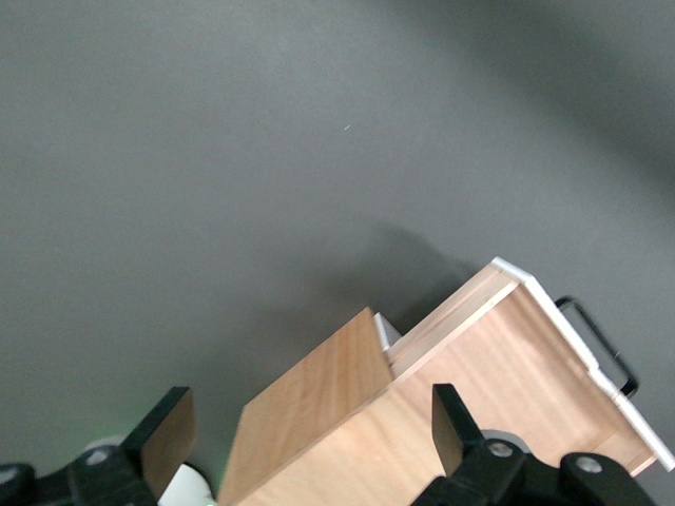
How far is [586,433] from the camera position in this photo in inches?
21.40

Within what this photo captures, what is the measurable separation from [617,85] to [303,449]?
0.595 metres

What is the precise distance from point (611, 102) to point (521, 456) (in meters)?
0.591

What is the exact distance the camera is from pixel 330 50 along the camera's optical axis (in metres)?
0.506

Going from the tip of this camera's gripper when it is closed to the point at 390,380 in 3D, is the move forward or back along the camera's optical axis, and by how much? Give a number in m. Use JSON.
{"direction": "forward", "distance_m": 0.261}

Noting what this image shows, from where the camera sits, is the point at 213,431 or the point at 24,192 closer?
the point at 24,192

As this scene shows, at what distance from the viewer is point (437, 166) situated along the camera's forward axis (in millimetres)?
552

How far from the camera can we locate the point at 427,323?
482 mm

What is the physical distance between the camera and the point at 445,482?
0.088 metres

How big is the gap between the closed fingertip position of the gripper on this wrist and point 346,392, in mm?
309

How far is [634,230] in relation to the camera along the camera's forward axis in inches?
23.12

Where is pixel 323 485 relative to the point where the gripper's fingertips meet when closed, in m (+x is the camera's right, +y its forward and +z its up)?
(-0.008, 0.272, -0.182)

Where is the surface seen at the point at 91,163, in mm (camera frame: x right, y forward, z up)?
(-329, 535, 124)

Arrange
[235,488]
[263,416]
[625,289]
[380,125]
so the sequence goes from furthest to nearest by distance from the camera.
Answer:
[625,289] → [263,416] → [380,125] → [235,488]

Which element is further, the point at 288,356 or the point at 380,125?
the point at 288,356

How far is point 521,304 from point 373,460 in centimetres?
23.7

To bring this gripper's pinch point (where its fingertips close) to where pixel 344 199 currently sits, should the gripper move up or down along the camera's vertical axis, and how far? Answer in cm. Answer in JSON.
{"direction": "up", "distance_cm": 14.1}

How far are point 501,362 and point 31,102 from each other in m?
0.674

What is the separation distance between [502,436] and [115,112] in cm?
63.7

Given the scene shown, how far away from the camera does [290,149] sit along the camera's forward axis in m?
0.539

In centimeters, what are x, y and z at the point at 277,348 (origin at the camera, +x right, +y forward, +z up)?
(-9.6, 62.4, -13.9)

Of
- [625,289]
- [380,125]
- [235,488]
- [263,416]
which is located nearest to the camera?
[235,488]

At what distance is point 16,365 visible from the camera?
2.025ft

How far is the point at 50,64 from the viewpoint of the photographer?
0.500 meters

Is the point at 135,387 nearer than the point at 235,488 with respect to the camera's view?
No

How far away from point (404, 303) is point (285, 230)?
0.674 ft

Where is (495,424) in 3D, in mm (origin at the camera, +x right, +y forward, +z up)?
(202, 532, -218)
